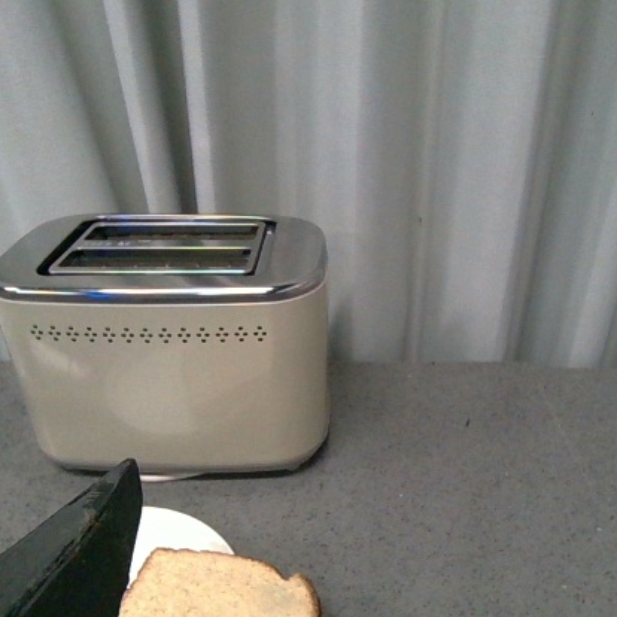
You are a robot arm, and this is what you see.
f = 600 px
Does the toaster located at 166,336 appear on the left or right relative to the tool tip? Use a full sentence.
From the hand's current position, the toaster located at 166,336 is to the left.
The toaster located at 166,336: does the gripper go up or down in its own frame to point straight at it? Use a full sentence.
In the tool frame, pointing straight at the toaster located at 166,336 requires the gripper to move down.
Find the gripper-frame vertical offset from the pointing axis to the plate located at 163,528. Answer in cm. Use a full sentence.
For the arm to point straight at the plate located at 163,528, its up/down shift in the end effector's frame is 27.0 centimetres down.
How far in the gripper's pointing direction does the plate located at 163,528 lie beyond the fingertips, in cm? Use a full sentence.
Counting only the direction the gripper points, the plate located at 163,528 is ahead of the jaw tips by 23.6 centimetres.
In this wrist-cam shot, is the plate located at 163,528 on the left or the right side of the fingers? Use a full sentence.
The side of the gripper that the plate located at 163,528 is on is the left.
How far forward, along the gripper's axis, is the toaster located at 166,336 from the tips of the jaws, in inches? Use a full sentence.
The fingertips would draw level with the toaster located at 166,336 after a forward move of 11.4 inches.
